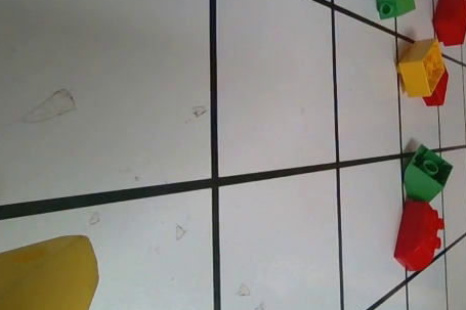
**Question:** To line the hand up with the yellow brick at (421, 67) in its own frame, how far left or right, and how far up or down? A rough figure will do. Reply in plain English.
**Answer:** The alignment correction needed for the yellow brick at (421, 67) in the end effector's frame is 10 cm to the right and 4 cm down.

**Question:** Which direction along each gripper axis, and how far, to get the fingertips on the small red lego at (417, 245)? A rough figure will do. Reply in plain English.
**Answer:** The TCP reaches the small red lego at (417, 245) after a tool-frame translation of 9 cm to the right, 15 cm down and 16 cm forward.

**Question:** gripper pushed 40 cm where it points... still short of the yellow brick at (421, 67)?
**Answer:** no

